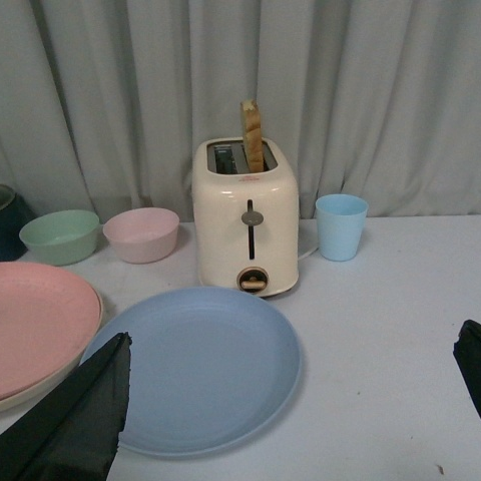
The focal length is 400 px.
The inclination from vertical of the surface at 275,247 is 2°.
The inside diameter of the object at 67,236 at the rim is 4.1 inches.
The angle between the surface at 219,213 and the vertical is 7°.
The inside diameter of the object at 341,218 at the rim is 2.9 inches.
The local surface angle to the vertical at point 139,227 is 34°.
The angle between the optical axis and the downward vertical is 59°.
